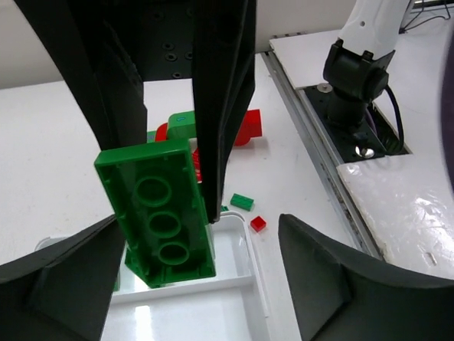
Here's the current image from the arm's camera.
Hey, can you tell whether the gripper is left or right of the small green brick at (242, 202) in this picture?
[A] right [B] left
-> B
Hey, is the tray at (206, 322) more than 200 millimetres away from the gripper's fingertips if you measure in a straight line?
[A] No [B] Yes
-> B
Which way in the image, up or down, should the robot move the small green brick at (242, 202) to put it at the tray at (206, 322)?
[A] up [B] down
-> B
